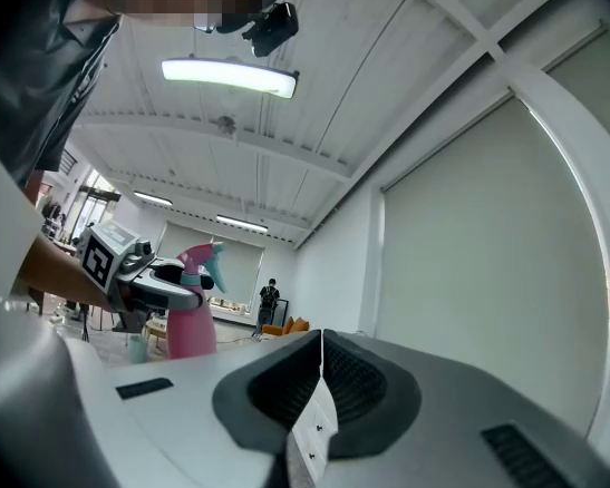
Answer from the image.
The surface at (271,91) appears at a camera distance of 1.01 meters.
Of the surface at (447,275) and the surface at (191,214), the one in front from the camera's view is the surface at (447,275).
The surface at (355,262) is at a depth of 1.67 meters.
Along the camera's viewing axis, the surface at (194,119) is 1.60 meters out.
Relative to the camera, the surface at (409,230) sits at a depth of 1.24 meters.
